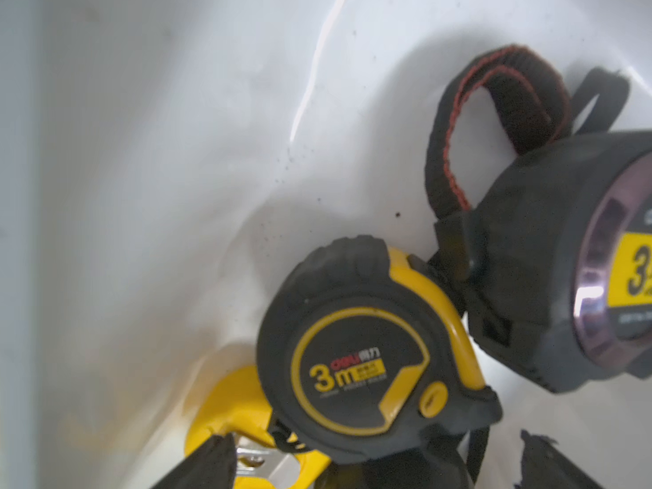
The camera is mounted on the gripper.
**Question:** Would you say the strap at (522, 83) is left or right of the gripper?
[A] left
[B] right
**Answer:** B

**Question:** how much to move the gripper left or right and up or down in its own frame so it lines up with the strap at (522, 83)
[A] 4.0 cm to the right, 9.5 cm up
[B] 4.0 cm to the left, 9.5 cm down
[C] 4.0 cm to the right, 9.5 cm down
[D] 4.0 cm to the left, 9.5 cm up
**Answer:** A

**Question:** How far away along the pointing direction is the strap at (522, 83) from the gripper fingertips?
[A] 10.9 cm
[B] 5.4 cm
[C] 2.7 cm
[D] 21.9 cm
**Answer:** C

